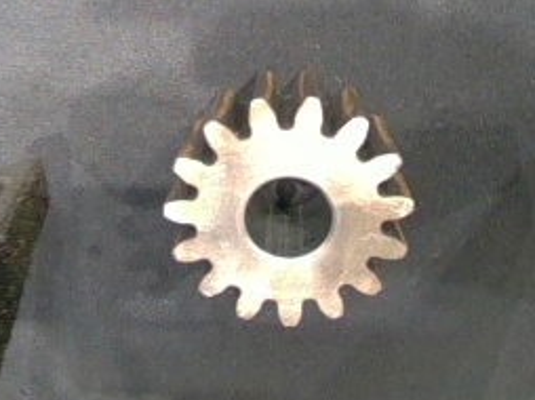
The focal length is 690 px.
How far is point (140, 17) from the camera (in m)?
0.13
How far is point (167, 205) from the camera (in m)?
0.11
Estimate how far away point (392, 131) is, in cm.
13.3
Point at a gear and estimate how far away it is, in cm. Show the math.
Pixel: (289, 198)
Edges: (175, 257), (394, 148)
Span in the image = √((394 - 175)² + (257 - 148)²) = 245 px
Physical span ≈ 4.1 cm
Distance = focal length · physical span / span in the image = 690 · 4.1 / 245 = 11.5 cm
